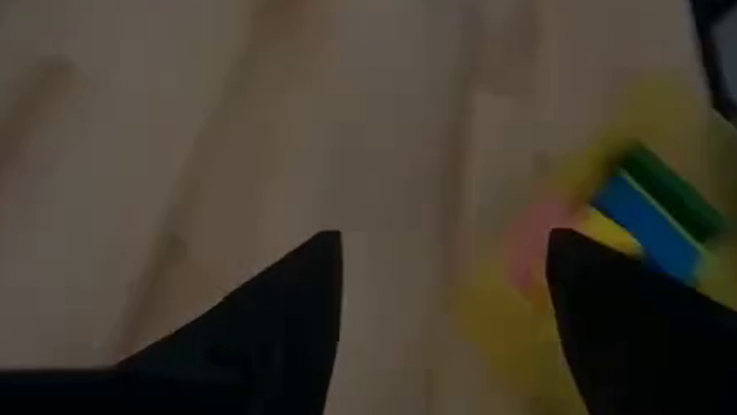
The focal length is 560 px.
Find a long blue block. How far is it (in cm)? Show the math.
Position in the image: (621, 199)
Edge pixels: (605, 186), (695, 276)
Span in the image = √((695 − 605)² + (276 − 186)²) = 127 px
True span ≈ 6.8 cm
Distance = focal length × true span / span in the image = 560 × 6.8 / 127 = 30.0 cm
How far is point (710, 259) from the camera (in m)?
0.324
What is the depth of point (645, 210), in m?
0.314
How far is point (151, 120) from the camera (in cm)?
27.2
